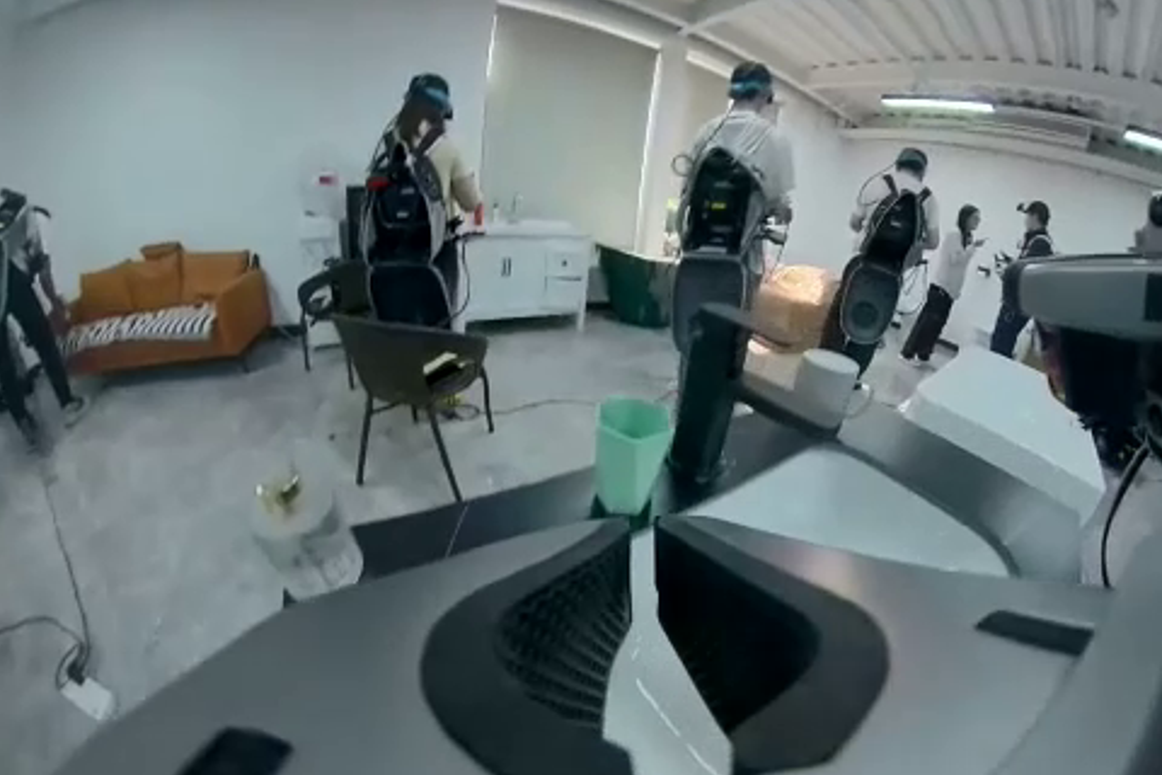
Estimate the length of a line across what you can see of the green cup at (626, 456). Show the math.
Real size: about 5.7 cm
Endpoints: (597, 455), (664, 459)
Size in pixels = sqrt((664 - 597)^2 + (459 - 455)^2) = 67 px
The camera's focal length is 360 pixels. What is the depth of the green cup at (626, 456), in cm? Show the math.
Distance = focal length * real size / size in pixels = 360 * 5.7 / 67 = 30.6 cm
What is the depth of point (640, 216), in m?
3.495
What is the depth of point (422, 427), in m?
1.524
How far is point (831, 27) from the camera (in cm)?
238.4
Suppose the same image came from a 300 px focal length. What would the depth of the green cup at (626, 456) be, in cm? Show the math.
Distance = focal length * real size / size in pixels = 300 * 5.7 / 67 = 25.5 cm
